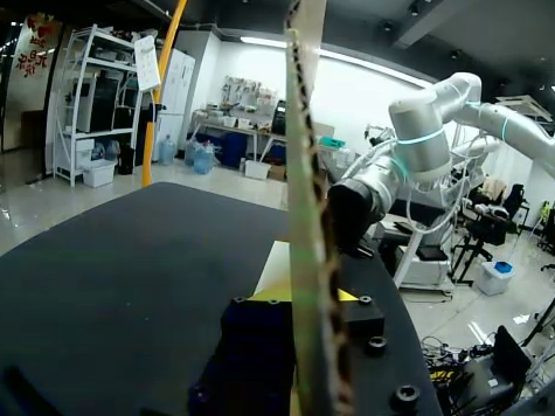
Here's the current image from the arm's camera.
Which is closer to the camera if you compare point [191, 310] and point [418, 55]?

point [191, 310]

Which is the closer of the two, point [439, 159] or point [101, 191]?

point [439, 159]

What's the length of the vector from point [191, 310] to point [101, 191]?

273.4 cm

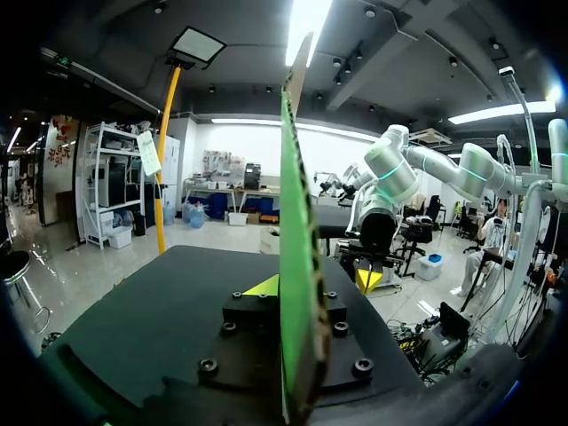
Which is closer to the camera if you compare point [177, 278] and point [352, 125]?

point [177, 278]

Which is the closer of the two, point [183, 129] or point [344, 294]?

point [344, 294]

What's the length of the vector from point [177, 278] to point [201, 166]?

481.2 cm

